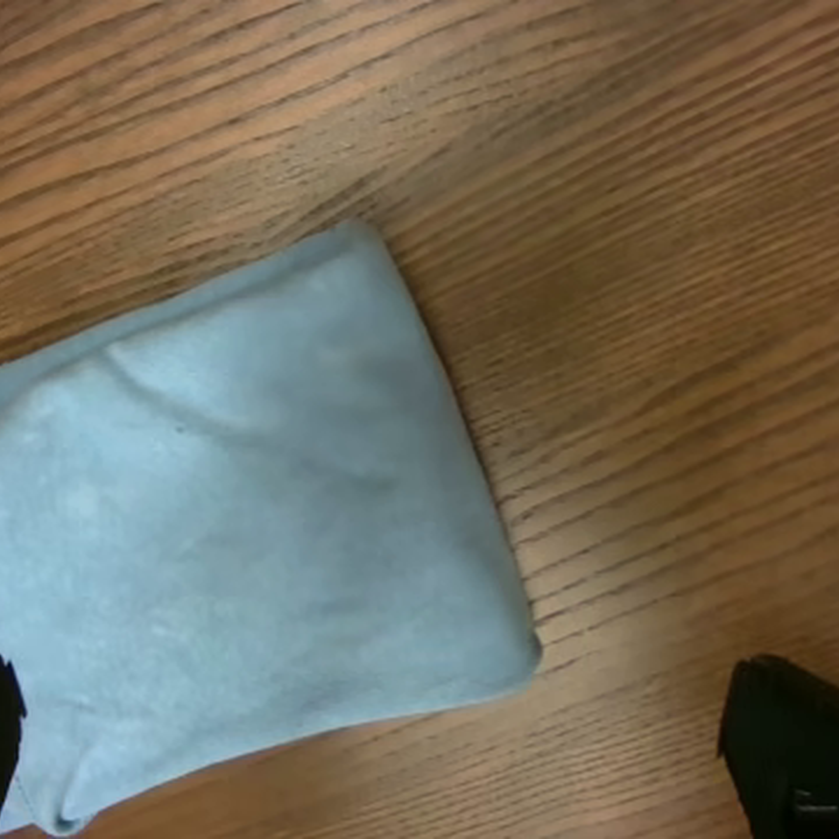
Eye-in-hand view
### Which way should the end effector shift to line up with the cloth at (182, 516), left or right?
Left.

### What forward distance along the approach axis separates the fingertips from the cloth at (182, 516)?
Approx. 11 cm.

